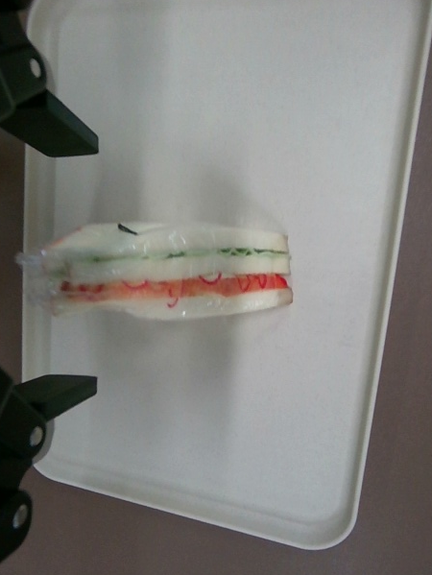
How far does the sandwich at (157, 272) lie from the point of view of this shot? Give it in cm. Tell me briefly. Roughly 19.9 centimetres.
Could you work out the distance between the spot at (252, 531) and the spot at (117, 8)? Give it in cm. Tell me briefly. Around 38.5 centimetres, point to point.
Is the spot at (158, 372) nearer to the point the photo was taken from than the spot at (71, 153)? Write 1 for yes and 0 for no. 0
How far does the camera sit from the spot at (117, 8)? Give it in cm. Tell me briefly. Approximately 26.0 centimetres.
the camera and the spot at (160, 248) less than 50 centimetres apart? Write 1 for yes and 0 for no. 1
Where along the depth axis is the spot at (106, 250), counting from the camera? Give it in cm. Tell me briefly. Around 19.2 centimetres.
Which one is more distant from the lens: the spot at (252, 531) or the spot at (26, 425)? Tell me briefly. The spot at (252, 531) is deeper.
